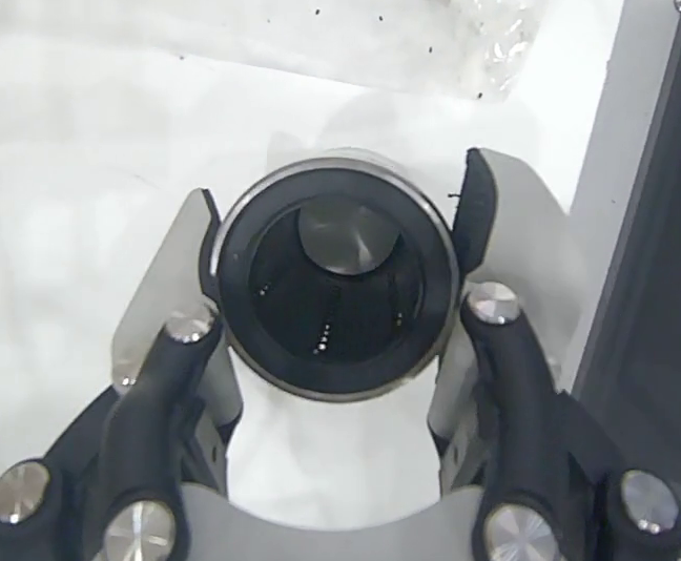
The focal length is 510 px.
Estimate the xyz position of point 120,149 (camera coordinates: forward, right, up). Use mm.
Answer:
(166, -75, 44)

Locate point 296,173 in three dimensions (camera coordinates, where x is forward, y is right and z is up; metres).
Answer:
(0.092, -0.009, 0.020)

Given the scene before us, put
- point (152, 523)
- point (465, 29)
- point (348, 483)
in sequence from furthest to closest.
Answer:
point (348, 483)
point (465, 29)
point (152, 523)

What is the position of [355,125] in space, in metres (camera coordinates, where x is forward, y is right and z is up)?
(0.154, 0.004, 0.049)

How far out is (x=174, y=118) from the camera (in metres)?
0.161

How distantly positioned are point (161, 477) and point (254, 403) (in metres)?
0.117

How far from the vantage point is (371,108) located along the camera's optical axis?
0.152 meters

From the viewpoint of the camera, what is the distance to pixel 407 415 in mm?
182

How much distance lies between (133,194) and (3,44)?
2.69 inches

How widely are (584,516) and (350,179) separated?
6.5 centimetres

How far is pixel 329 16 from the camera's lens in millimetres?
145

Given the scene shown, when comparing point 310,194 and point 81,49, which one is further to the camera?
point 81,49

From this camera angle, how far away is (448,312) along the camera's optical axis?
0.098 metres

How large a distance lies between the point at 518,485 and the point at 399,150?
110mm

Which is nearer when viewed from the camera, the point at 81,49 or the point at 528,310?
the point at 528,310

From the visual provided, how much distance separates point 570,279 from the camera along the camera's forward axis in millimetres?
93

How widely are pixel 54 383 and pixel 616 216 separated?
0.730 meters

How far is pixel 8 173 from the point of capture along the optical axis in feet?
0.569

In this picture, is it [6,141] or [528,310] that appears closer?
[528,310]

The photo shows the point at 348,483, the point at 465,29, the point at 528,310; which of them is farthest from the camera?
the point at 348,483

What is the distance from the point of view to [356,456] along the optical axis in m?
0.189

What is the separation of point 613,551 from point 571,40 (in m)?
0.132

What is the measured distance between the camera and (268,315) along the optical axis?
0.105 metres
